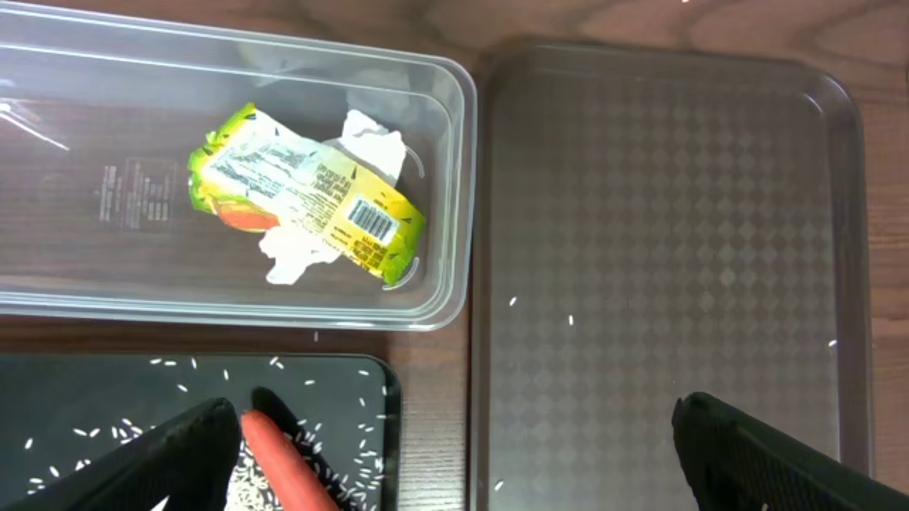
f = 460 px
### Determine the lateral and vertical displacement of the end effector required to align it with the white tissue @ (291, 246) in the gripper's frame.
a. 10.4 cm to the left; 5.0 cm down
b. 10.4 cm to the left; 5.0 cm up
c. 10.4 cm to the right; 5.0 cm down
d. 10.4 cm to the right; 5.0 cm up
a. 10.4 cm to the left; 5.0 cm down

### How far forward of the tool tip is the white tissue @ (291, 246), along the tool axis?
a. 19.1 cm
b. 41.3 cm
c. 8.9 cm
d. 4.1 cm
a. 19.1 cm

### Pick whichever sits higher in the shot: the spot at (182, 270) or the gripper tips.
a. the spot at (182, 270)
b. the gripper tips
a. the spot at (182, 270)

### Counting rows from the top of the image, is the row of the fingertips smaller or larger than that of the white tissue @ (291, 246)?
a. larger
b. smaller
a. larger

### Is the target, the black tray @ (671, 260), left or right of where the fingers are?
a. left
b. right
b. right

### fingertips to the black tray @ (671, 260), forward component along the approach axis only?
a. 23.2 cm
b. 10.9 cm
a. 23.2 cm

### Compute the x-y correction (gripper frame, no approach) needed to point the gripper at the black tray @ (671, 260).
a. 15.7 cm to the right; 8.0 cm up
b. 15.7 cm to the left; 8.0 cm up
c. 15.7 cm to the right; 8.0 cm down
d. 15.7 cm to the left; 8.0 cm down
c. 15.7 cm to the right; 8.0 cm down

